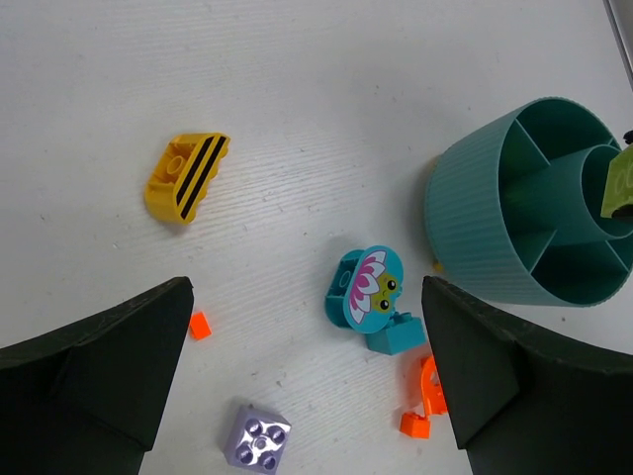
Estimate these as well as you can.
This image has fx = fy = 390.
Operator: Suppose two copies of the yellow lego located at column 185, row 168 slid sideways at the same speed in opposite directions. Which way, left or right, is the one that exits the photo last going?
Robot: Right
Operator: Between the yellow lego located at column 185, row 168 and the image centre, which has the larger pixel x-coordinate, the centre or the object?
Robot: The centre
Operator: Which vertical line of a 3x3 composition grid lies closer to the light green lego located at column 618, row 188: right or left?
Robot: Right
